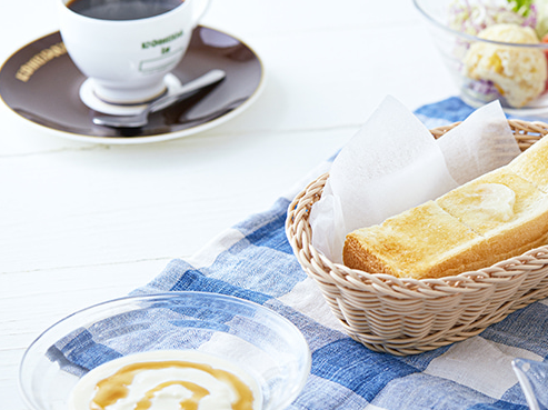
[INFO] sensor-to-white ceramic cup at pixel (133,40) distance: 854 millimeters
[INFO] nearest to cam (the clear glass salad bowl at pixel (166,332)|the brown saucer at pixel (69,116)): The clear glass salad bowl
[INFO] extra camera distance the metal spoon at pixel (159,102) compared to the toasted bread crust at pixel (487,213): 161 millimeters
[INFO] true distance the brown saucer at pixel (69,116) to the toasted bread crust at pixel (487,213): 318 millimeters
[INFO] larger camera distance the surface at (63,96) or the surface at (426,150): The surface at (63,96)
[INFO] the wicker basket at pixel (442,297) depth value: 669 millimeters
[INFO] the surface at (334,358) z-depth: 705 millimeters
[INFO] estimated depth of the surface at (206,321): 702 millimeters
